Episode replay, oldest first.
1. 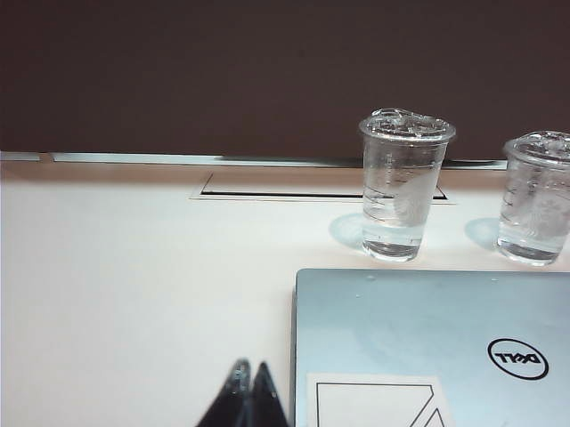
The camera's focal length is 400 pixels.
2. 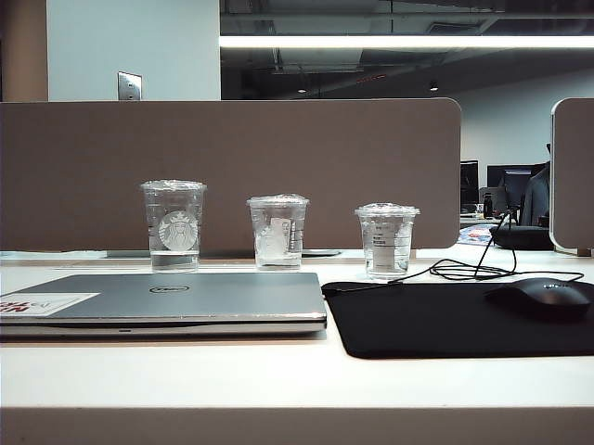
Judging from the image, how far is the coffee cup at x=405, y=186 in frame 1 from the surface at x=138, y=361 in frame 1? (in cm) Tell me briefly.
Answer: Looks like 28.9 cm.
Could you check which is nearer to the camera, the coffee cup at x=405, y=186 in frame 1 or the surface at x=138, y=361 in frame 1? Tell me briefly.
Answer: The surface at x=138, y=361 in frame 1 is in front.
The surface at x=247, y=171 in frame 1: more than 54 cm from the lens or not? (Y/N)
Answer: Y
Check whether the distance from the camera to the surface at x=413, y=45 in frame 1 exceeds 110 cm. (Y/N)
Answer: N
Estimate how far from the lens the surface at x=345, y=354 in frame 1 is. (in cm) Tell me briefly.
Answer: It's about 30.2 cm away.
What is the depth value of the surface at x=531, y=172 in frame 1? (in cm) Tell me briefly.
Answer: That's 41.1 cm.
